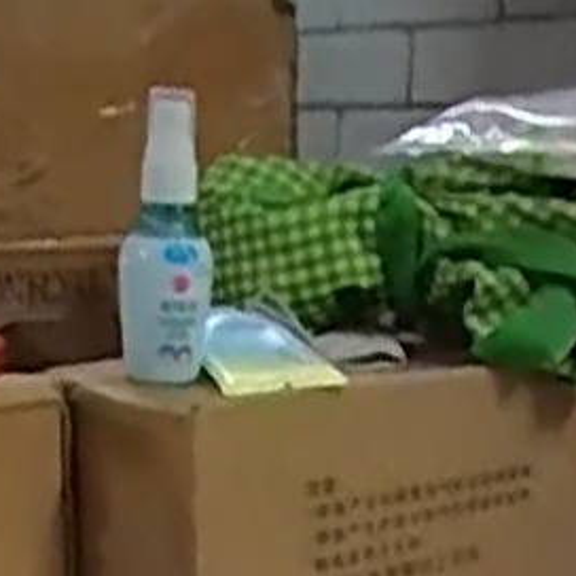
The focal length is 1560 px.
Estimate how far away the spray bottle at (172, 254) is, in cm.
65.1
